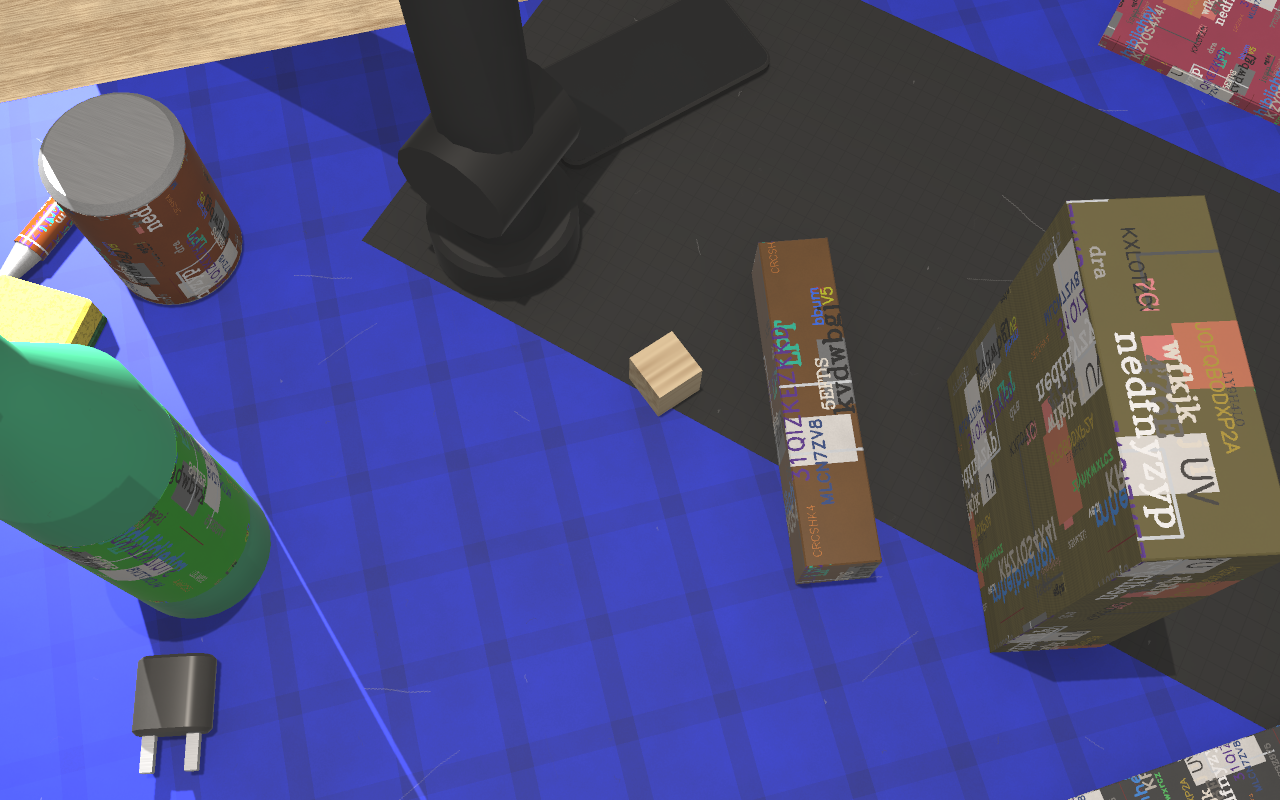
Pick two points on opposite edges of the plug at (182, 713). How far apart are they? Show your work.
Actual size ≈ 3.8 cm
Edges: (134, 710), (212, 716)
Apparent size = √((212 - 134)² + (716 - 710)²) = 78 px
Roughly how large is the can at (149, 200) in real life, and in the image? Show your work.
Actual size ≈ 12.3 cm
Edges: (72, 107), (220, 284)
Apparent size = √((220 - 72)² + (284 - 107)²) = 231 px
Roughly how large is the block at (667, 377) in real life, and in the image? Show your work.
Actual size ≈ 3.5 cm
Edges: (647, 347), (682, 399)
Apparent size = √((682 - 647)² + (399 - 347)²) = 63 px
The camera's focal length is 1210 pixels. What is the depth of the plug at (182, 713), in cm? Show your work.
Depth = focal length × actual size / apparent size = 1210 × 3.8 / 78 = 58.9 cm
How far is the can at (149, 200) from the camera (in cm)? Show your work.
Depth = focal length × actual size / apparent size = 1210 × 12.3 / 231 = 64.4 cm
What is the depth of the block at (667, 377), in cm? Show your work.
Depth = focal length × actual size / apparent size = 1210 × 3.5 / 63 = 67.2 cm
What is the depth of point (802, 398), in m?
0.65
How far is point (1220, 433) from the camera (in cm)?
47.0
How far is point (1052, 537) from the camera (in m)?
0.54
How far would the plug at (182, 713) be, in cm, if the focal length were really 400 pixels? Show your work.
Depth = focal length × actual size / apparent size = 400 × 3.8 / 78 = 19.5 cm
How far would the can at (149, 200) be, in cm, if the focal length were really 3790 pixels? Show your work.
Depth = focal length × actual size / apparent size = 3790 × 12.3 / 231 = 201.8 cm
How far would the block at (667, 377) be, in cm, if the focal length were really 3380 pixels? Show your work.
Depth = focal length × actual size / apparent size = 3380 × 3.5 / 63 = 187.8 cm
